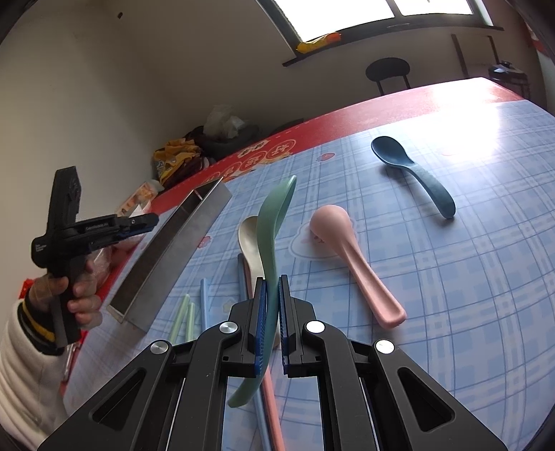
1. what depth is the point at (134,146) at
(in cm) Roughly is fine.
94 centimetres
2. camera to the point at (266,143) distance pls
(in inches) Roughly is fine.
22 inches
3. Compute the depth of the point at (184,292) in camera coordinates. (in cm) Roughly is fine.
25 centimetres
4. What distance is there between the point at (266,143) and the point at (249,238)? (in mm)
386 millimetres
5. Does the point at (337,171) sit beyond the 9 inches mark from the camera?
Yes
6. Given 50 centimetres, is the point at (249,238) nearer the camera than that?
Yes
